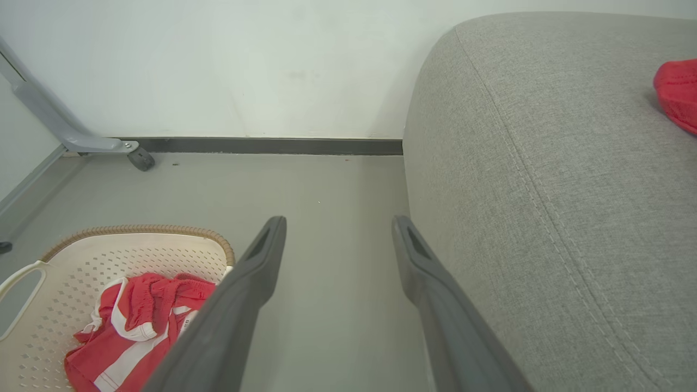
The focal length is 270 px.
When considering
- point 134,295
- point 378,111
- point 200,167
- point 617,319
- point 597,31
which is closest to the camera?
point 617,319

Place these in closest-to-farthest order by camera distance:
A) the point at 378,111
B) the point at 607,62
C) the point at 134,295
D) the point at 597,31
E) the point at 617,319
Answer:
the point at 617,319 → the point at 607,62 → the point at 597,31 → the point at 134,295 → the point at 378,111

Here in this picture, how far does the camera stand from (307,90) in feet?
1.830

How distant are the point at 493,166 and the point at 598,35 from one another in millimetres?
219

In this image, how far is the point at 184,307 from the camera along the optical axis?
1.430 feet

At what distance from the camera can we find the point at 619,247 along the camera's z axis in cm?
13.6

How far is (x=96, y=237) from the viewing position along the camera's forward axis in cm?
39.2

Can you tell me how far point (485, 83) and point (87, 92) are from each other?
842 mm

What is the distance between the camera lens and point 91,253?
0.403 m

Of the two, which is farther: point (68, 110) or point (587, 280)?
point (68, 110)

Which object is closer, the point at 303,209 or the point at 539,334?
the point at 539,334

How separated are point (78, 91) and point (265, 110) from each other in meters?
0.455

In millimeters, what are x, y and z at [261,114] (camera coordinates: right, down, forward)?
(-199, -238, 615)

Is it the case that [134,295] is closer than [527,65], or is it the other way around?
[527,65]

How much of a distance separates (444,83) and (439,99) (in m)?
0.021

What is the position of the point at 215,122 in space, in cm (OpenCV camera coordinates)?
(-32.1, -23.0, 64.4)

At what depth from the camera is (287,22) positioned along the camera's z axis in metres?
0.461

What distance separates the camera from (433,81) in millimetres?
363

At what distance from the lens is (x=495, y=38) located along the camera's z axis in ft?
0.980

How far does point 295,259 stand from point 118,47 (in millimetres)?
562

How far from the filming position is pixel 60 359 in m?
0.369

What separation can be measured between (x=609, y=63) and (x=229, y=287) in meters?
0.344

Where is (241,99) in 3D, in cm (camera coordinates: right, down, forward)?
(-23.5, -26.1, 59.0)
